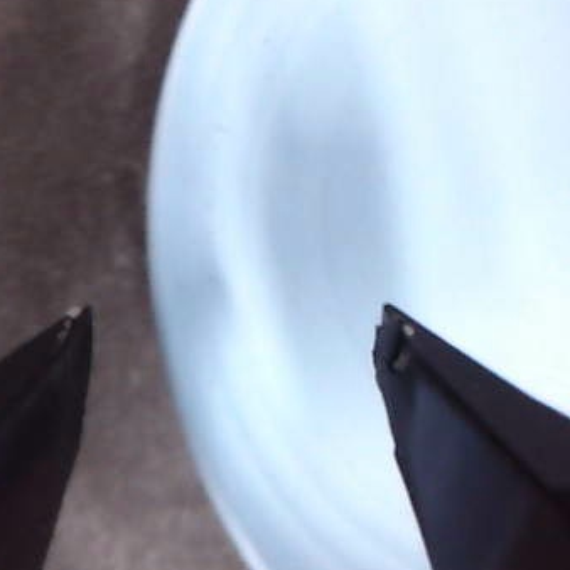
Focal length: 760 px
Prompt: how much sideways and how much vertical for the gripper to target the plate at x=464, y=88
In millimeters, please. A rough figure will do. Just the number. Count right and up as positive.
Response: (+53, +29)

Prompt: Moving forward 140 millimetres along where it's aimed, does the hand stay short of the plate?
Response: no

